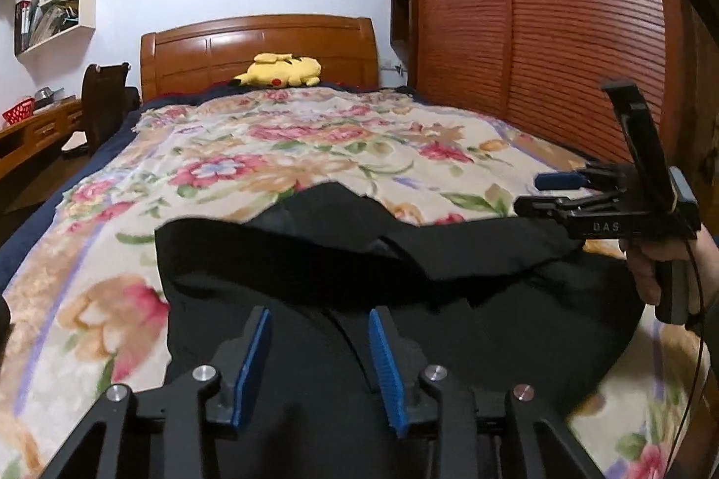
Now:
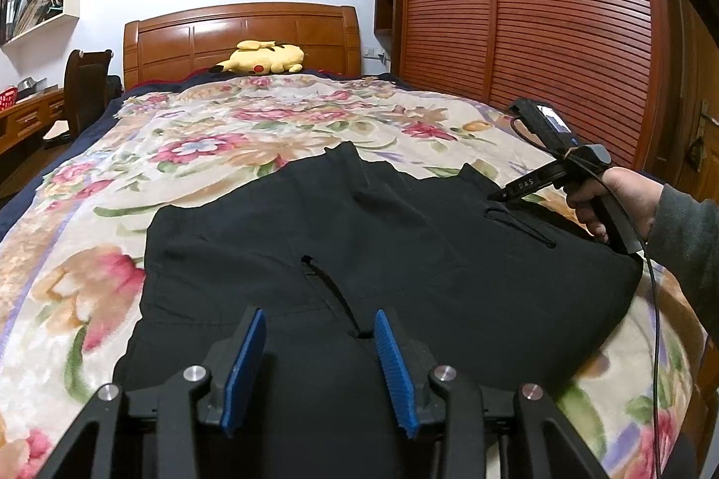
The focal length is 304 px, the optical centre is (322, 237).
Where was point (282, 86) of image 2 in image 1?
[300, 100]
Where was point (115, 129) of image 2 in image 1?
[134, 144]
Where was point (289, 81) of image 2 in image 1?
[307, 94]
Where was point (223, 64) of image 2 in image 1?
[240, 77]
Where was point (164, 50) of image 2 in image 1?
[181, 62]
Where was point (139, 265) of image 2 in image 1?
[163, 299]
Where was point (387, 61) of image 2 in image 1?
[404, 72]
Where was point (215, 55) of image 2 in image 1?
[233, 67]
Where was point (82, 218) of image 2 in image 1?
[104, 244]
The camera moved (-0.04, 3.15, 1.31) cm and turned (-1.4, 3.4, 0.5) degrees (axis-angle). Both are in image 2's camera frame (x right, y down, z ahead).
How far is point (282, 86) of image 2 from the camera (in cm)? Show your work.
Same point in image 1: (300, 100)
Lens distortion: too large to triangulate
Depth by eye ≈ 130.7 cm
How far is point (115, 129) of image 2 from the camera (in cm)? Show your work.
Same point in image 1: (134, 144)
Lens distortion: too large to triangulate
Depth by eye ≈ 83.5 cm
